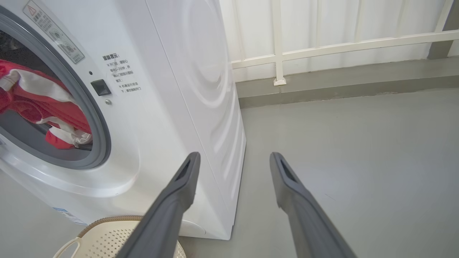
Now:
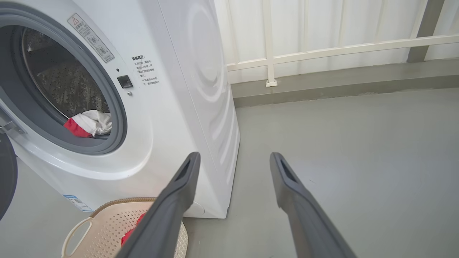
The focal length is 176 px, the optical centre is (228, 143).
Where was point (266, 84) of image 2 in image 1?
[274, 83]
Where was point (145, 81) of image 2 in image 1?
[123, 88]
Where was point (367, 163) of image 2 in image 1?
[391, 175]
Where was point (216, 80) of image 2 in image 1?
[219, 80]
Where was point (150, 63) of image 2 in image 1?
[126, 63]
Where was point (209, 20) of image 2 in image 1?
[210, 11]
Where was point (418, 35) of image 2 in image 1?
[444, 28]
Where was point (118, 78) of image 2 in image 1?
[92, 83]
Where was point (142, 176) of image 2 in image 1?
[132, 194]
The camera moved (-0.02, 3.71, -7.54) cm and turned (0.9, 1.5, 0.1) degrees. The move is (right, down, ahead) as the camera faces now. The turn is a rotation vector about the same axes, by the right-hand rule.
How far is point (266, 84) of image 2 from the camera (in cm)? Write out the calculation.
In image 1: (274, 83)
Lens distortion: small
Corrected for the turn = (274, 83) rotated by (-0.9, -1.5, -0.1) degrees = (269, 86)
Parallax in x = 269 - 266 = 3 px, too small to triangulate
Depth ≈ 121.4 cm
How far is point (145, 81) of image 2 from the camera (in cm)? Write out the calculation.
In image 1: (123, 88)
Lens distortion: small
Corrected for the turn = (123, 88) rotated by (-0.9, -1.5, -0.1) degrees = (117, 90)
Parallax in x = 117 - 145 = -28 px
Pixels from centre = 117 - 228 = -111 px
Depth = (focal length × move right - pixels from centre × move ahead) / parallax = (176 × (-0.02) - (-111) × (-7.54)) / (-28) = (-3.52 - 836.94) / (-28) = -840.46 / (-28) = 30.0 cm
